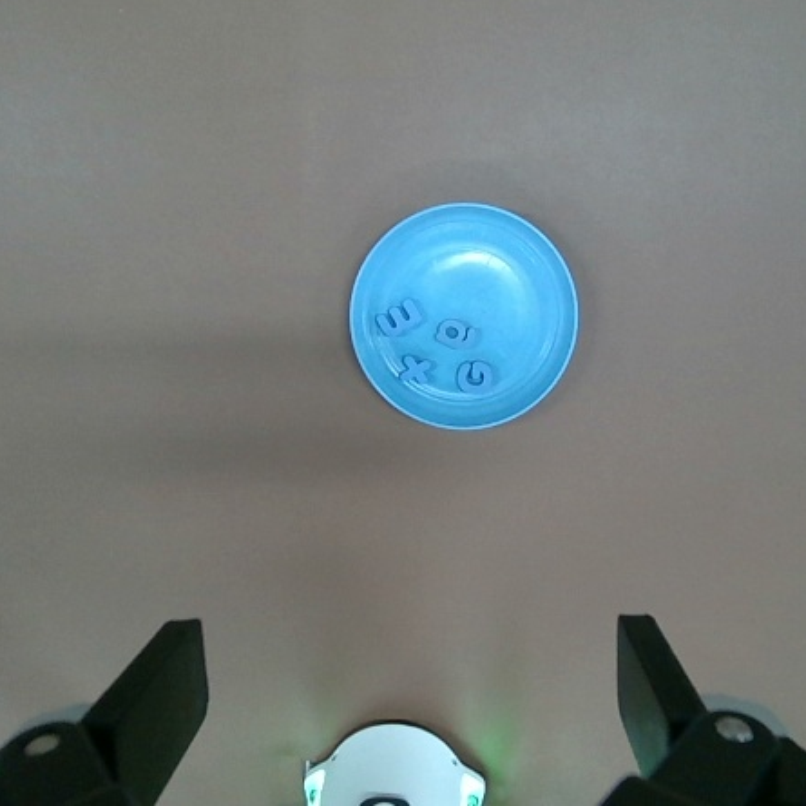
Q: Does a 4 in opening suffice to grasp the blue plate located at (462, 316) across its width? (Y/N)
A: N
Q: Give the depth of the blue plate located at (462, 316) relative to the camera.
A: approx. 24.7 in
